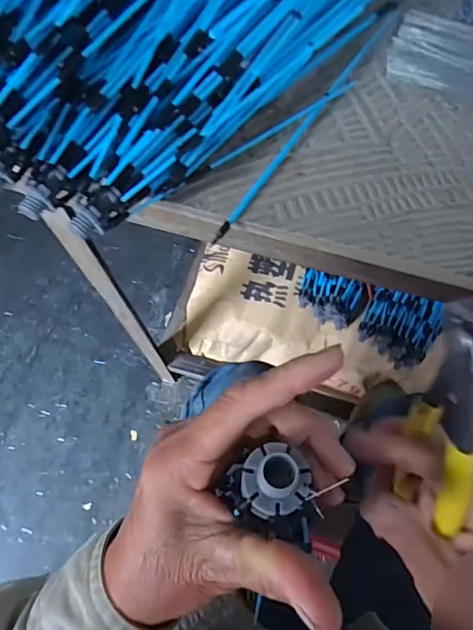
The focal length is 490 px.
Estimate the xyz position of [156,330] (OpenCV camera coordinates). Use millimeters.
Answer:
(-179, 35, 1098)

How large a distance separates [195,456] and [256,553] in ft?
0.131

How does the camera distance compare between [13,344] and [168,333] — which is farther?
[13,344]

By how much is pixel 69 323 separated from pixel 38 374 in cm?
13.0

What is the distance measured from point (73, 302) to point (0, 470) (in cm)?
38.0

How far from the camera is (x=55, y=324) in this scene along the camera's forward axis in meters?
1.107

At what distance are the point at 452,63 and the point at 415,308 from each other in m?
0.484

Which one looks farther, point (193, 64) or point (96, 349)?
point (96, 349)

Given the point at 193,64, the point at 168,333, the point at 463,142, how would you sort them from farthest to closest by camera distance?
the point at 168,333
the point at 463,142
the point at 193,64

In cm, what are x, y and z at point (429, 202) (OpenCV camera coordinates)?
(13.5, -7.9, 34.5)

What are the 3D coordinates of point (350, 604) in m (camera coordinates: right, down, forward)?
(0.097, 0.245, 0.417)

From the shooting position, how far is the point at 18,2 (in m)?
0.287

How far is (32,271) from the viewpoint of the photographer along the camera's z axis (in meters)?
1.151

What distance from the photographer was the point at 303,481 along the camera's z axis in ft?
0.578

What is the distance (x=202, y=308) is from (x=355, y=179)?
2.057 ft

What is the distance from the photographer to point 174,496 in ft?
0.615

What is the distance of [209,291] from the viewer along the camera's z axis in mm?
956

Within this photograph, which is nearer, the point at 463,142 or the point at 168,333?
the point at 463,142

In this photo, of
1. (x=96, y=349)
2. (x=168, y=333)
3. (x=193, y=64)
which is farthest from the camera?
(x=96, y=349)

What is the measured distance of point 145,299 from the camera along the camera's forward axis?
3.720ft

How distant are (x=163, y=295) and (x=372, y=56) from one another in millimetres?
808

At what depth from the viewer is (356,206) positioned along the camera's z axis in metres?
0.347

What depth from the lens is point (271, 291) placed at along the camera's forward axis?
0.922 m
